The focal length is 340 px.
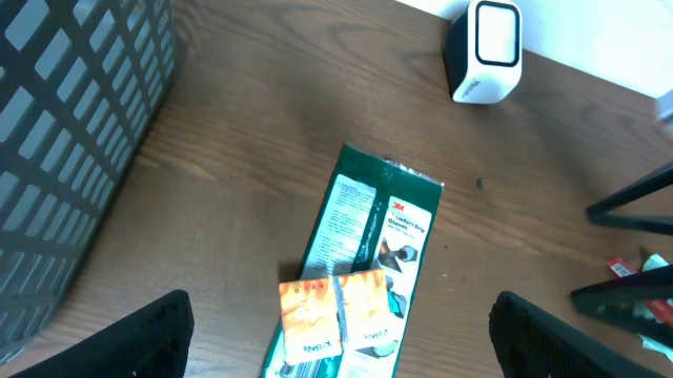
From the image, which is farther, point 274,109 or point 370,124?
point 370,124

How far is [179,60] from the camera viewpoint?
1.359 ft

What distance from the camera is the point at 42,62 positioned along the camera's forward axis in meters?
0.175

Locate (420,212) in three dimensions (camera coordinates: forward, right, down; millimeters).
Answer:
(430, 101, 28)

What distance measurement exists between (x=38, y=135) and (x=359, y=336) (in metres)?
0.299

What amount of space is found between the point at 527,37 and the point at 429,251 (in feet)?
1.326

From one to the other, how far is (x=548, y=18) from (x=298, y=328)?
1.868 feet

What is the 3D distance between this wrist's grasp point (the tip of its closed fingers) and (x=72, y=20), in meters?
0.213

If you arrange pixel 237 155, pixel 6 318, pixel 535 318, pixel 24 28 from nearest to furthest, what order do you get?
pixel 535 318 → pixel 24 28 → pixel 6 318 → pixel 237 155

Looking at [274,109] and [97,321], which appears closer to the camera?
[97,321]

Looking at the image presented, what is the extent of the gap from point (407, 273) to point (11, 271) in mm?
347

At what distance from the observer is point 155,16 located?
0.919 feet

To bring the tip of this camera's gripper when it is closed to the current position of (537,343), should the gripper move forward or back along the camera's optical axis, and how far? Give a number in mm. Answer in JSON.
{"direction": "back", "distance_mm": 21}

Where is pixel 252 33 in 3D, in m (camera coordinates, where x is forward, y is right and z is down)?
(0.450, -0.115, -0.208)

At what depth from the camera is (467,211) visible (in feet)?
1.502

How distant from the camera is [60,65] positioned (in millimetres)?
189

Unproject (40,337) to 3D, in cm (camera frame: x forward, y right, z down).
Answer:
(30.5, -27.0, 13.3)

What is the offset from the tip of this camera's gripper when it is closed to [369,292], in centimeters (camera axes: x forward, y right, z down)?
(25.7, 3.2, 7.2)

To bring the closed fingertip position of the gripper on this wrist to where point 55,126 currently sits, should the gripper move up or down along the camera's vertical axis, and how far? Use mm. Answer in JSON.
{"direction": "up", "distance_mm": 72}

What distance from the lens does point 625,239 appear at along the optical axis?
0.517m

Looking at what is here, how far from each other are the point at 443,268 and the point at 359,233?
0.120m

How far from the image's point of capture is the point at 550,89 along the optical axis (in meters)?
0.568

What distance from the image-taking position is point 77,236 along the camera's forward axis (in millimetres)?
293

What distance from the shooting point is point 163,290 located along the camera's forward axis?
13.41 inches

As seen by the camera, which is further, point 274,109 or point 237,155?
point 274,109

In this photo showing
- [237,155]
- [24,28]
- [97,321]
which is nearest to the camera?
[24,28]
